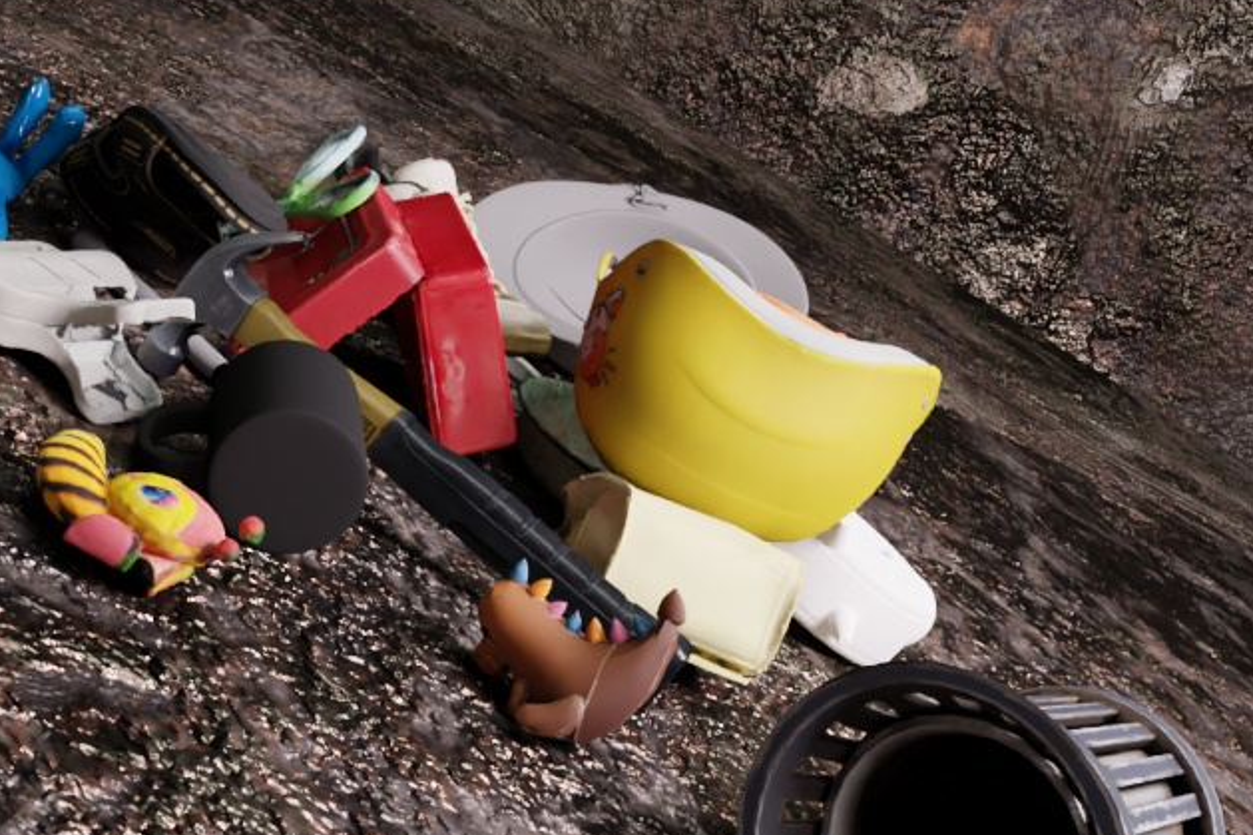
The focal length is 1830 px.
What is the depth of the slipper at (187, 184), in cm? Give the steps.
Opposite edges: (132, 105), (277, 230)
Real size across the line of sight ≈ 11.5 cm
Size in pixels = √((277 − 132)² + (230 − 105)²) = 191 px
Depth = focal length × real size ÷ size in pixels = 1830 × 11.5 ÷ 191 = 110.2 cm
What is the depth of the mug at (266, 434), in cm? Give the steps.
Opposite edges: (137, 447), (365, 447)
Real size across the line of sight ≈ 11.3 cm
Size in pixels = 365 − 137 = 228 px
Depth = focal length × real size ÷ size in pixels = 1830 × 11.3 ÷ 228 = 90.7 cm
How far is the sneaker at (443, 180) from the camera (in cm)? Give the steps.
Opposite edges: (380, 149), (537, 354)
Real size across the line of sight ≈ 18.5 cm
Size in pixels = √((537 − 380)² + (354 − 149)²) = 258 px
Depth = focal length × real size ÷ size in pixels = 1830 × 18.5 ÷ 258 = 131.2 cm
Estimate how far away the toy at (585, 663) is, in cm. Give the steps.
Opposite edges: (474, 657), (677, 657)
Real size across the line of sight ≈ 9.6 cm
Size in pixels = 677 − 474 = 203 px
Depth = focal length × real size ÷ size in pixels = 1830 × 9.6 ÷ 203 = 86.5 cm
